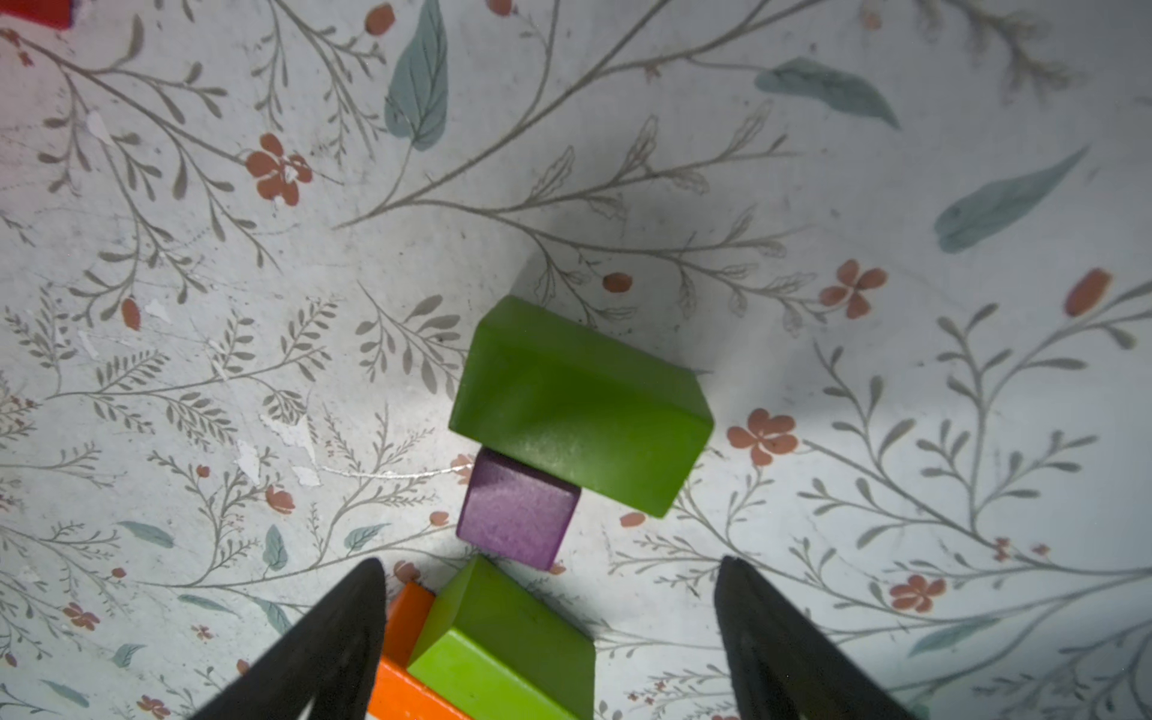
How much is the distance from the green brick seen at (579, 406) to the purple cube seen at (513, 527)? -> Just about 4.0 cm.
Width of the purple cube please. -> Just about 2.9 cm.
